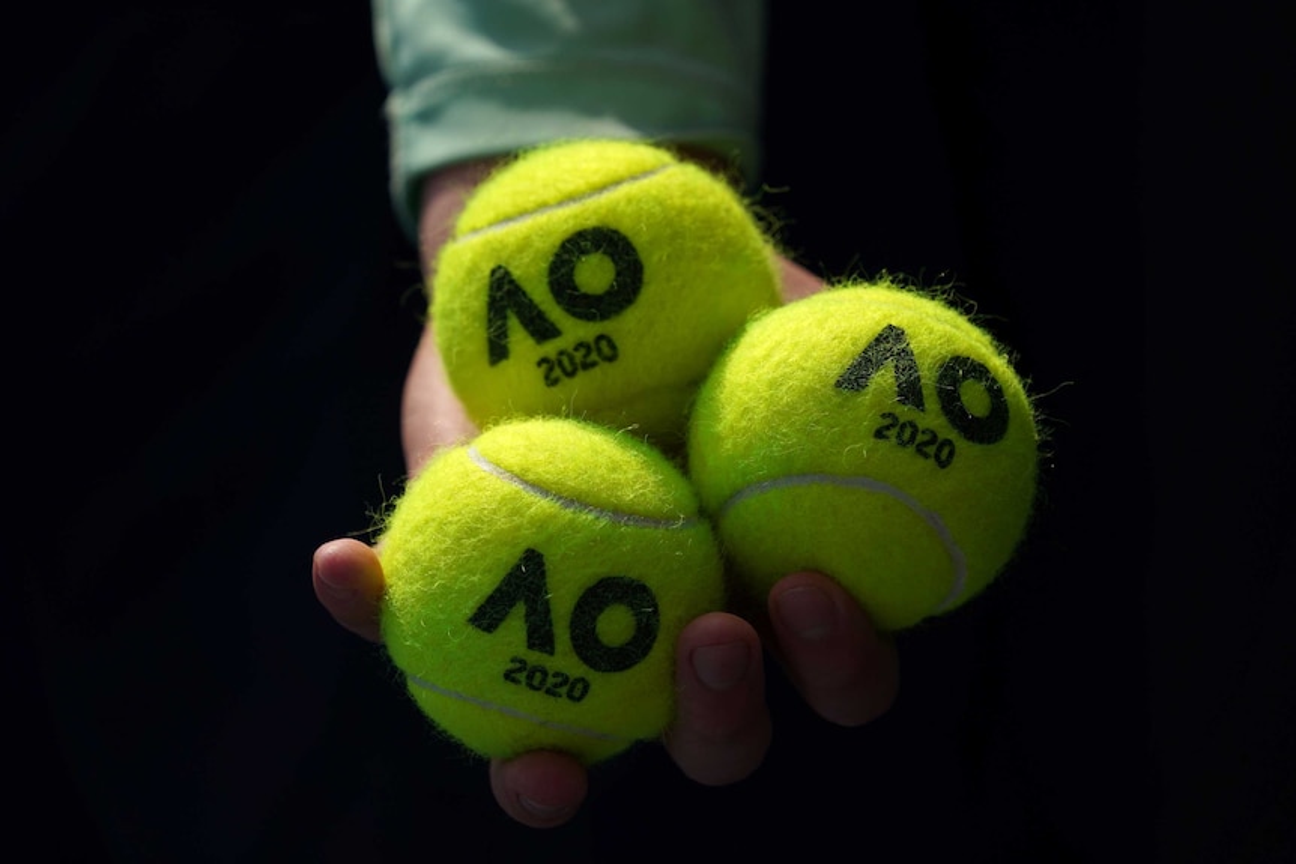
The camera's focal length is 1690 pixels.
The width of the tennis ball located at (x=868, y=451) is 6.7 centimeters.
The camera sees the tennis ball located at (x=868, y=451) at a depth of 31.6 centimeters.
